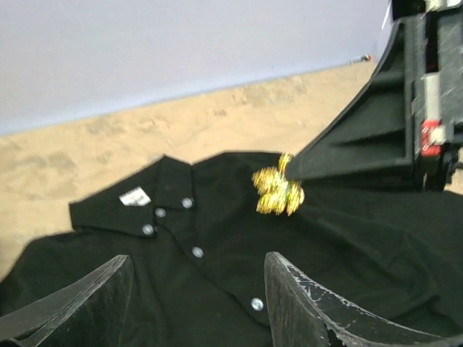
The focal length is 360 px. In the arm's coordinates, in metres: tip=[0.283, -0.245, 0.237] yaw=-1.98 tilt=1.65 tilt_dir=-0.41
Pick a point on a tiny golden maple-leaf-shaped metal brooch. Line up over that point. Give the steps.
Tiny golden maple-leaf-shaped metal brooch: pixel (280, 191)
Spot straight below the gripper: below the image
Offset right in the image ≈ 0.051 m
Offset up in the image ≈ 0.088 m
Image right, in the arm's axes = (cos(yaw), sin(yaw)) = (cos(-1.98), sin(-1.98)) = (-0.398, -0.917)
Image up, in the arm's axes = (-sin(yaw), cos(yaw)) = (0.917, -0.398)
Move = offset right * image right + offset up * image up = 0.051 * (-0.398, -0.917) + 0.088 * (0.917, -0.398) = (0.060, -0.082) m
Target = tip + move = (0.283, -0.245) + (0.060, -0.082) = (0.343, -0.327) m
Length of the move = sqrt(0.060^2 + (-0.082)^2) = 0.102 m
Lined up before moving (within 0.02 m)? 0.102 >= 0.02, so no
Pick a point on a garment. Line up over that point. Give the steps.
Garment: pixel (418, 255)
Spot straight below the gripper: below the image
Offset right in the image ≈ 0.241 m
Offset up in the image ≈ 0.156 m
Image right, in the arm's axes = (cos(yaw), sin(yaw)) = (cos(-1.98), sin(-1.98)) = (-0.398, -0.917)
Image up, in the arm's axes = (-sin(yaw), cos(yaw)) = (0.917, -0.398)
Move = offset right * image right + offset up * image up = 0.241 * (-0.398, -0.917) + 0.156 * (0.917, -0.398) = (0.047, -0.283) m
Target = tip + move = (0.283, -0.245) + (0.047, -0.283) = (0.330, -0.528) m
Length of the move = sqrt(0.047^2 + (-0.283)^2) = 0.287 m
Lined up before moving (within 0.02 m)? 0.287 >= 0.02, so no
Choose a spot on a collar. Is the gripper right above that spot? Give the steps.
Collar: pixel (99, 212)
Spot straight below the gripper: below the image
Offset right in the image ≈ -0.132 m
Offset up in the image ≈ 0.220 m
Image right, in the arm's axes = (cos(yaw), sin(yaw)) = (cos(-1.98), sin(-1.98)) = (-0.398, -0.917)
Image up, in the arm's axes = (-sin(yaw), cos(yaw)) = (0.917, -0.398)
Move = offset right * image right + offset up * image up = -0.132 * (-0.398, -0.917) + 0.220 * (0.917, -0.398) = (0.254, 0.033) m
Target = tip + move = (0.283, -0.245) + (0.254, 0.033) = (0.537, -0.212) m
Length of the move = sqrt(0.254^2 + 0.033^2) = 0.256 m
Lined up (within 0.02 m)? 0.256 >= 0.02, so no
